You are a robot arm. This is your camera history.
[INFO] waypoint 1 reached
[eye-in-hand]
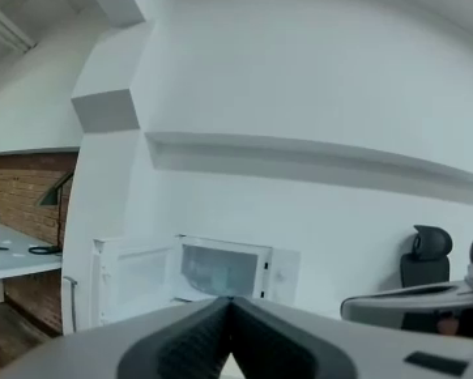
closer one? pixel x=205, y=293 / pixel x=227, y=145 pixel x=205, y=293
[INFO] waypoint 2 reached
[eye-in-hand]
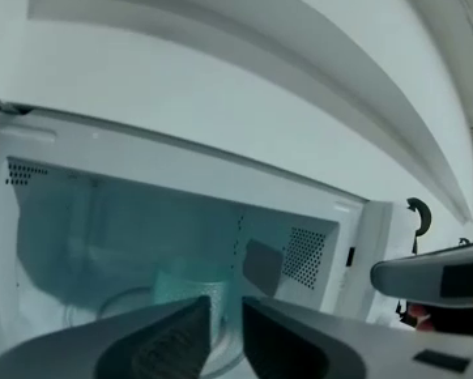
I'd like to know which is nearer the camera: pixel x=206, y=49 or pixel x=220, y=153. pixel x=220, y=153
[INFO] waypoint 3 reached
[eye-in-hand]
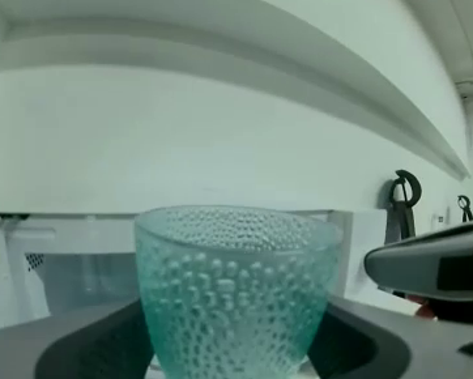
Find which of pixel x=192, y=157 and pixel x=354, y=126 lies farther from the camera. pixel x=354, y=126
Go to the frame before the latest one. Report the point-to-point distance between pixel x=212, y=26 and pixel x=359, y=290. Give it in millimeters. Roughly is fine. 619 millimetres
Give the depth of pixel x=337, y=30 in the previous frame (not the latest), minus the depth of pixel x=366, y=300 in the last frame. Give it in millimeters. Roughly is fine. 182 millimetres
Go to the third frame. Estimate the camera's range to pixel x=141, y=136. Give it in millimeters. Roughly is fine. 403 millimetres
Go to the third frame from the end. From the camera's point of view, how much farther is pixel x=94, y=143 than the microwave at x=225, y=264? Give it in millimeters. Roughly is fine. 230 millimetres
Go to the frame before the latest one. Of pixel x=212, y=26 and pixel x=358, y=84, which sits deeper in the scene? pixel x=358, y=84
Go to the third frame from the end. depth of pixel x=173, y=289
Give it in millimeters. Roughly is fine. 639 millimetres
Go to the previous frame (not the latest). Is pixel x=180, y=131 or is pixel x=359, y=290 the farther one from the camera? pixel x=180, y=131
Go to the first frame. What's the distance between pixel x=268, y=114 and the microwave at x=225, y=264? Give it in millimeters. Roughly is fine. 675 millimetres
